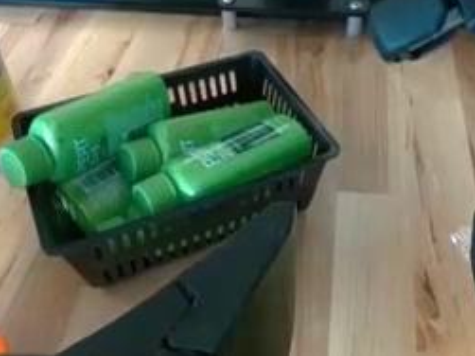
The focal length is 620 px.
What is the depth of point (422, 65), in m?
0.491
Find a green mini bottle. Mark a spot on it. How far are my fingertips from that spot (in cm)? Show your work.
Where the fingertips would meet: pixel (388, 245), depth ≈ 11.0 cm
Green mini bottle: pixel (82, 131), depth ≈ 31.4 cm
Ahead = object depth - fingertip depth = 31.4 - 11.0 = 20.4 cm
Right of the fingertips ≈ -13.8 cm
Down from the fingertips ≈ -2.2 cm
Straight-line distance = sqrt(ahead^2 + right^2 + down^2) = sqrt(20.4^2 + (-13.8)^2 + (-2.2)^2) = 24.7 cm
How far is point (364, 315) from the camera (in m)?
0.319
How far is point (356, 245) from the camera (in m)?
0.354
